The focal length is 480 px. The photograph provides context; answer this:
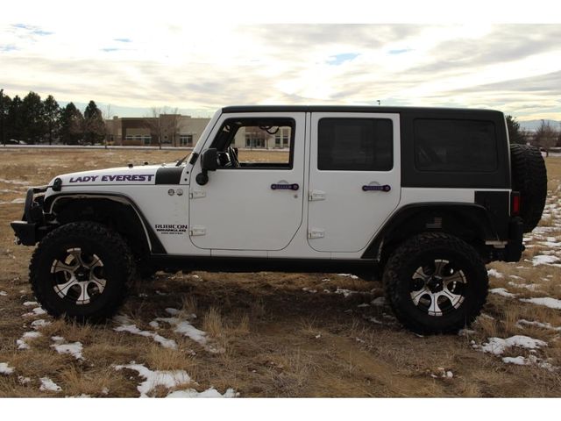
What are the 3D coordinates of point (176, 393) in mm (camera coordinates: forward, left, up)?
(3213, 698, -1228)

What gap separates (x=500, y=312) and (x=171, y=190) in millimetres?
3498

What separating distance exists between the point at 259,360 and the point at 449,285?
184 centimetres

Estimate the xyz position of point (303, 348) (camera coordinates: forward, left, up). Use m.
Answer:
(4.00, -0.19, -1.15)

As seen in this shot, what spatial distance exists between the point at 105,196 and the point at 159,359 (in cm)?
167

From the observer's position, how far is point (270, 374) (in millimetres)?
3502

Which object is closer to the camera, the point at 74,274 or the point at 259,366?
the point at 259,366

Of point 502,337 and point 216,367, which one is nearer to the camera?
point 216,367

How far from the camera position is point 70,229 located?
4.35 m

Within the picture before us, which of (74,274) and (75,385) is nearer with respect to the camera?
(75,385)

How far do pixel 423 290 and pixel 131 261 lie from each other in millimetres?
2666

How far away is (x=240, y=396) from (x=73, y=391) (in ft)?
3.64

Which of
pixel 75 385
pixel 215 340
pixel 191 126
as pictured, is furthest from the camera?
pixel 191 126

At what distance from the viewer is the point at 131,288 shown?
4.41m

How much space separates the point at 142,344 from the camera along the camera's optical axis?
4.00 metres

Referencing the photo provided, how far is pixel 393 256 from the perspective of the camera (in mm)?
4301

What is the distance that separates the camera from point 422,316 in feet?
13.9

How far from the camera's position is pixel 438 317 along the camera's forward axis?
4234 millimetres

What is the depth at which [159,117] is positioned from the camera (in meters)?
67.8

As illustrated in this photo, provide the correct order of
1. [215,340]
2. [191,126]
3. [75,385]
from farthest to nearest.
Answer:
1. [191,126]
2. [215,340]
3. [75,385]

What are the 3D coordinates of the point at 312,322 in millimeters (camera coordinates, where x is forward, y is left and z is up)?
(4559, -305, -1065)

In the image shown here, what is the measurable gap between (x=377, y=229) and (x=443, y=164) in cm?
83

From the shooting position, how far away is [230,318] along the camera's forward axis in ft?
15.2
